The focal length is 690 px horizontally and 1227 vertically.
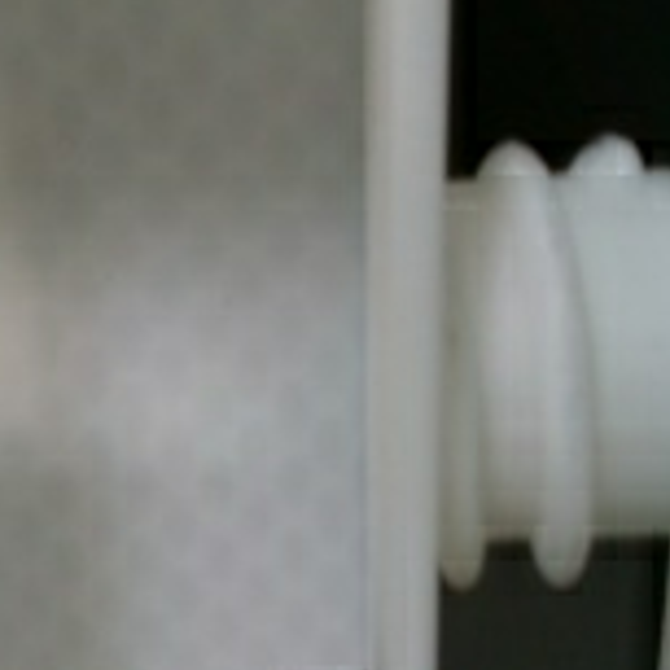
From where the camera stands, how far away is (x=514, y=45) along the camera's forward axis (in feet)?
0.30

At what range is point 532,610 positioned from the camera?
10.6 cm

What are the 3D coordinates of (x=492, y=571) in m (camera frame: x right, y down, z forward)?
(0.024, 0.020, 0.105)

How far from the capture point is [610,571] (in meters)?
0.10

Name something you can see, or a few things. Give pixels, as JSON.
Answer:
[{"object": "thin white panel", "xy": [396, 291]}, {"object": "white ribbed knob", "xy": [571, 356]}]

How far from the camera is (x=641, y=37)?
0.298ft

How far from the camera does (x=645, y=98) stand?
92mm

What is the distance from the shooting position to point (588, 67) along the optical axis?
0.09 m

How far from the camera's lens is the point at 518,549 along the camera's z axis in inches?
4.09

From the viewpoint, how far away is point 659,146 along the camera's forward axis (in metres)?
0.09

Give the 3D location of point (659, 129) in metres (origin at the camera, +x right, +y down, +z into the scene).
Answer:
(0.043, -0.015, 0.093)
